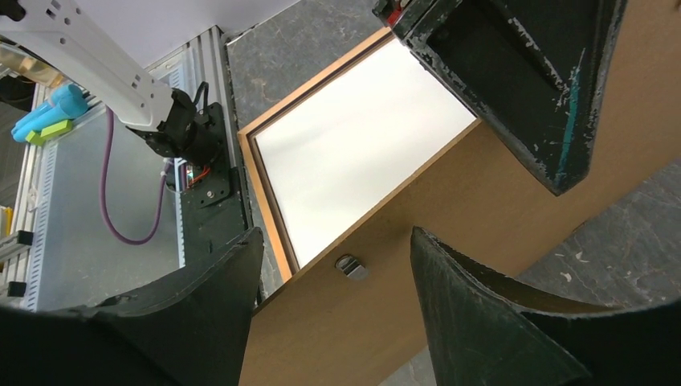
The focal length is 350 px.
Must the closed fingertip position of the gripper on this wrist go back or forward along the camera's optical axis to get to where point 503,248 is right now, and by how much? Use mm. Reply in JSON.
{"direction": "forward", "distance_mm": 105}

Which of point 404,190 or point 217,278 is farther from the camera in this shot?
point 404,190

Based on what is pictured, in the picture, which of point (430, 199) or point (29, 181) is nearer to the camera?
point (430, 199)

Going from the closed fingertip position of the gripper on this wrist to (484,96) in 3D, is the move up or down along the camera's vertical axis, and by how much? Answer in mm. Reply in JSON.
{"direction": "up", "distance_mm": 50}

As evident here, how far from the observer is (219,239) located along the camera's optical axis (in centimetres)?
52.9

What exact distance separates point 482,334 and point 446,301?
24 millimetres

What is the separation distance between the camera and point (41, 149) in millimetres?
840

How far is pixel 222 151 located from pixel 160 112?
140 mm

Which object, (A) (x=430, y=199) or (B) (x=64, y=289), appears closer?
(A) (x=430, y=199)

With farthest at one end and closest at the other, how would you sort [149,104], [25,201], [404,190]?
[25,201]
[149,104]
[404,190]

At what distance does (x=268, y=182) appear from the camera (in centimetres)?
53.0

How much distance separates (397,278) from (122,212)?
630 mm

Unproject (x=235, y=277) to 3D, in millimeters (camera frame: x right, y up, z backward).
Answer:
(-33, -27, -110)

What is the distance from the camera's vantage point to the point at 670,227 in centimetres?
33.3

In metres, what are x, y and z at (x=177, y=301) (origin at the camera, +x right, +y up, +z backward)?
(-0.034, -0.022, -0.073)

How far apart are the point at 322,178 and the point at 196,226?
0.225m

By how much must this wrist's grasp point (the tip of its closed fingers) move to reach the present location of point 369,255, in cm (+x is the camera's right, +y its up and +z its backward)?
(1.5, -1.0, -0.8)

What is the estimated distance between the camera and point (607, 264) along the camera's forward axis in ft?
1.121

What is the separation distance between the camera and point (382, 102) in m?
0.506

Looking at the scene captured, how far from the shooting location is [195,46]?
28.88 inches

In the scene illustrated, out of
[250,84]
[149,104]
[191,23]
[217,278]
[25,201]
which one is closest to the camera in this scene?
[217,278]

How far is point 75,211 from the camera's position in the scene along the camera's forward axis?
70.3 cm

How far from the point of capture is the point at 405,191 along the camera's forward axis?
0.461 feet

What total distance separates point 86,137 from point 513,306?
94.9 cm

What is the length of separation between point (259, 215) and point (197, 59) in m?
0.404

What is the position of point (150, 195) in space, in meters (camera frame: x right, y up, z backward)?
(-0.342, -0.002, -0.626)

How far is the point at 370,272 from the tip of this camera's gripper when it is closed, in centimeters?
3.2
